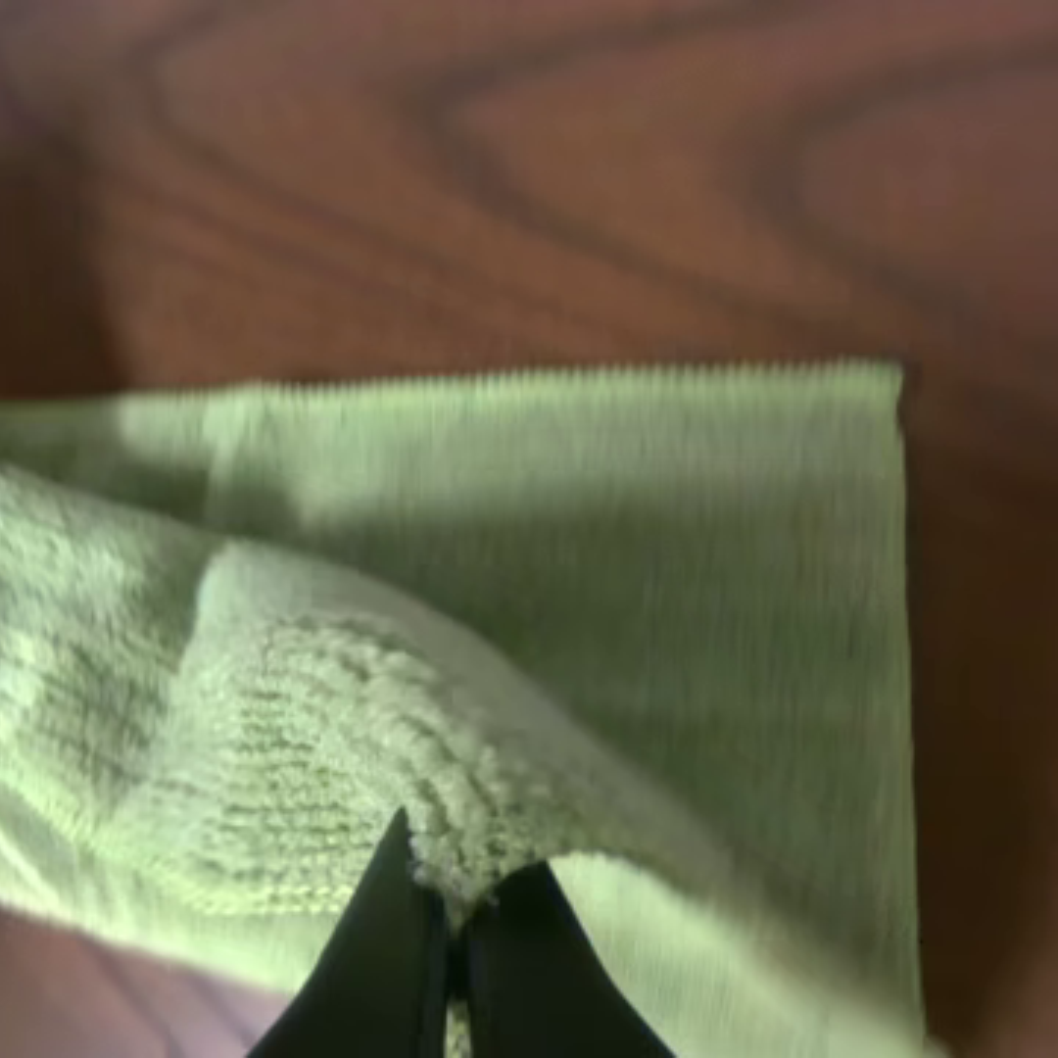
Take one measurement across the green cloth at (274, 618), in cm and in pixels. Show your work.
Real size ≈ 14.0 cm
Edges: (264, 389), (290, 985)
Apparent size = √((290 − 264)² + (985 − 389)²) = 597 px
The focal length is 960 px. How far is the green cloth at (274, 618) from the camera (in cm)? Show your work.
Depth = focal length × real size ÷ apparent size = 960 × 14.0 ÷ 597 = 22.5 cm
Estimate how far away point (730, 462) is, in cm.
19.2
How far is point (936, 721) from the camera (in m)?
0.168
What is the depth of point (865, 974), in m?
0.163
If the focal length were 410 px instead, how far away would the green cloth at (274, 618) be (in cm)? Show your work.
Depth = focal length × real size ÷ apparent size = 410 × 14.0 ÷ 597 = 9.6 cm
